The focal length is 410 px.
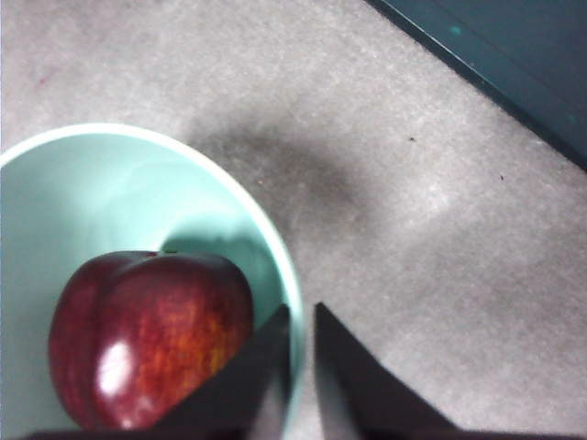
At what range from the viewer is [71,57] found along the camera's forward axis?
7.11 inches

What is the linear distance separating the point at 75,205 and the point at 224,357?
7.8 centimetres

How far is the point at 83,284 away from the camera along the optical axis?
0.126 meters

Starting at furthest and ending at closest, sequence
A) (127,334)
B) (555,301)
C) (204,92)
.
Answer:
(204,92) > (555,301) > (127,334)

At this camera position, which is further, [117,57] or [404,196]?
[117,57]

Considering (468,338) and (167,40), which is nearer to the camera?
(468,338)

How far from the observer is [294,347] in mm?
108

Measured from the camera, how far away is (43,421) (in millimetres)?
136

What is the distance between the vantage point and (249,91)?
0.165 meters

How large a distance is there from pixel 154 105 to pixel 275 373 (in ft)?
0.423

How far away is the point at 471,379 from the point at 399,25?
0.132m

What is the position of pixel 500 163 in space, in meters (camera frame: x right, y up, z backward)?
(0.071, 0.020, -0.148)

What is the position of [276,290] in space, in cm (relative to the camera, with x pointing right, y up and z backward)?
(-0.8, -2.5, -14.2)

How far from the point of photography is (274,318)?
0.110 metres

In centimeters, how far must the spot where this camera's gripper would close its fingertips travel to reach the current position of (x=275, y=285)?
2.3

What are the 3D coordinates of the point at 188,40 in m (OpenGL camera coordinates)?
(-0.046, 0.073, -0.170)

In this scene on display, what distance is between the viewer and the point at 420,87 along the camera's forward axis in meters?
0.153

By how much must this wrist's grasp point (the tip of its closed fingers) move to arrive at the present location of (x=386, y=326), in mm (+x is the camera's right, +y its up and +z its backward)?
(31, -11, -33)

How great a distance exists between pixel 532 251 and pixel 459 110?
0.056 metres

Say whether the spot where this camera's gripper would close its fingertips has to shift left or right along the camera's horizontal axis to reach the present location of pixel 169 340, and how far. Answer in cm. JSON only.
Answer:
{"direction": "left", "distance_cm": 3.7}

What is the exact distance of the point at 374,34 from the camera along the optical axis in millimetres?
156

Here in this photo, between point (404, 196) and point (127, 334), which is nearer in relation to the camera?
point (127, 334)

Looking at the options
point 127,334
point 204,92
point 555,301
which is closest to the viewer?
point 127,334

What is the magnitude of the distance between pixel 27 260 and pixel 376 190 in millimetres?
126

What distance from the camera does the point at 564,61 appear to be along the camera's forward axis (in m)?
0.141

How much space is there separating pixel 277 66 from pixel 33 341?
13.4 cm

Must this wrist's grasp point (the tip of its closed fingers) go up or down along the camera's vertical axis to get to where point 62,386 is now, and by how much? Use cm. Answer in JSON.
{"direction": "down", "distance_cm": 1.7}
